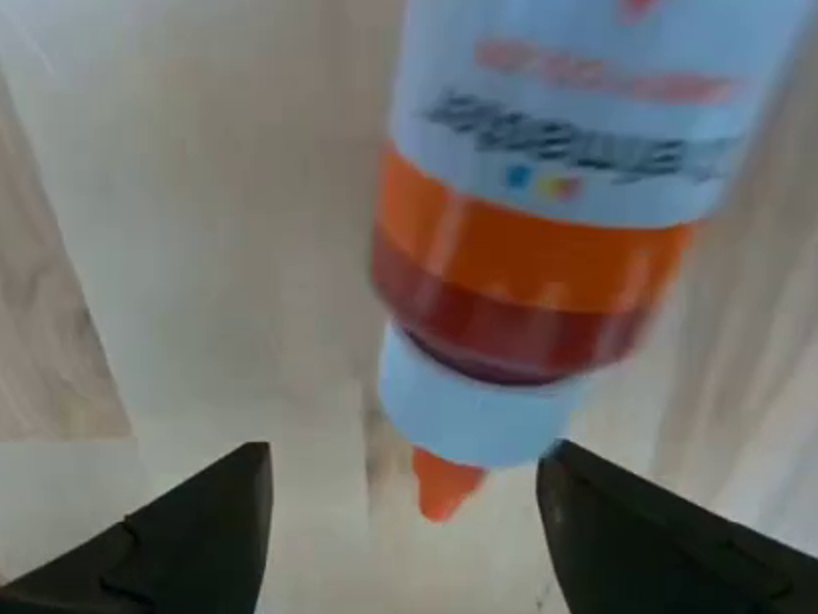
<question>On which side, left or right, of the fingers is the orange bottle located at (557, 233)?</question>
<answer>right</answer>
